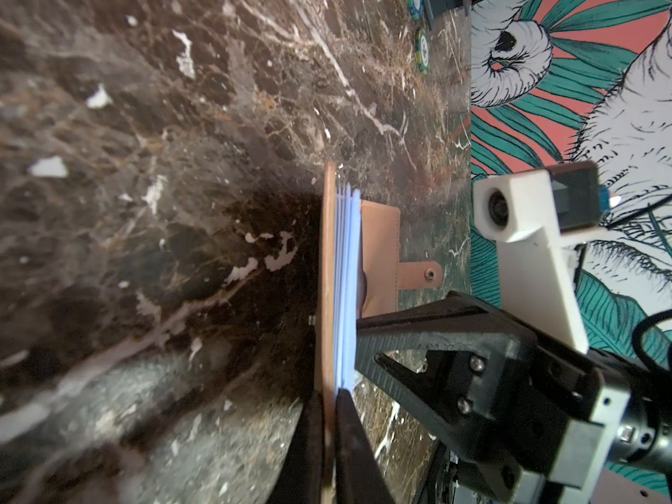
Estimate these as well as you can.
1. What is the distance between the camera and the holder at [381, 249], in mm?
About 196 millimetres.
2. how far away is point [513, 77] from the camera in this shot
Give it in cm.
Estimated at 59.5 centimetres.
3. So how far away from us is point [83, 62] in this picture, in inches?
It's about 2.6 inches away.
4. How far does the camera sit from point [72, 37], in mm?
64 millimetres or so.
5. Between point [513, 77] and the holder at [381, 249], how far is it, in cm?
Straight line: 62.4 centimetres.
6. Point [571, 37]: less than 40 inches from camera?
Yes
